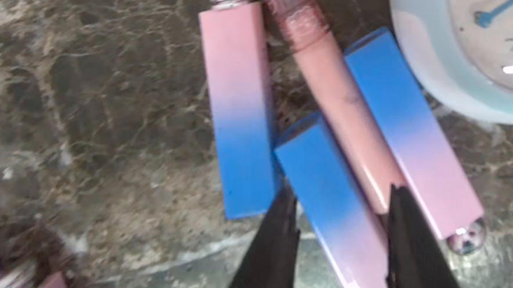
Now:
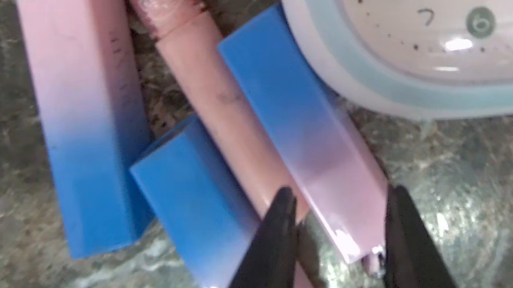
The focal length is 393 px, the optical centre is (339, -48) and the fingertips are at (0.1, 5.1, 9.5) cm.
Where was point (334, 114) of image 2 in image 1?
[433, 118]
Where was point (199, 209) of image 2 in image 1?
[329, 188]
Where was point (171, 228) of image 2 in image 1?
[305, 200]
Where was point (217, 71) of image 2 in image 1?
[343, 78]
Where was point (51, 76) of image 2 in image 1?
[222, 75]
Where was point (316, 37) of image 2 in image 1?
[432, 55]
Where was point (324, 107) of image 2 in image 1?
[426, 112]
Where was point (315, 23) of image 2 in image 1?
[432, 44]
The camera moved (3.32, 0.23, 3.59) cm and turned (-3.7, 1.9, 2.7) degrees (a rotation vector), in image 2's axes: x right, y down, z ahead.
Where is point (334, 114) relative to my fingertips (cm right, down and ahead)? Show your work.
In image 1: (433, 118)
Lens distortion: small
With the camera's turn undone = (433, 118) rotated by (3.7, -1.9, -2.7) degrees = (424, 84)
Shift in x = 424 - 334 = 90 px
Pixels from centre = 424 - 339 = 85 px
Depth = (focal length × move right - pixels from centre × move ahead) / shift = (393 × 3.32 - 85 × 3.59) / 90 = (1304.76 - 305.15) / 90 = 999.61 / 90 = 11.1 cm
Right of the camera ≈ -0.1 cm
Down from the camera ≈ 4.3 cm
Offset = (right, down, depth) - fingertips = (-0.1, 4.3, 11.1) - (0.1, 5.1, 9.5) = (-0.2, -0.8, 1.6) cm
Between the fingers? no
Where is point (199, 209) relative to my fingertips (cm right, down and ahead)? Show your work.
In image 1: (329, 188)
Lens distortion: small
With the camera's turn undone = (329, 188) rotated by (3.7, -1.9, -2.7) degrees = (327, 155)
Shift in x = 327 - 199 = 128 px
Pixels from centre = 327 - 339 = -12 px
Depth = (focal length × move right - pixels from centre × move ahead) / shift = (393 × 3.32 - (-12) × 3.59) / 128 = (1304.76 - (-43.08)) / 128 = 1347.84 / 128 = 10.5 cm
Right of the camera ≈ -3.8 cm
Down from the camera ≈ 6.4 cm
Offset = (right, down, depth) - fingertips = (-3.8, 6.4, 10.5) - (0.1, 5.1, 9.5) = (-3.9, 1.3, 1.0) cm
Between the fingers? maybe
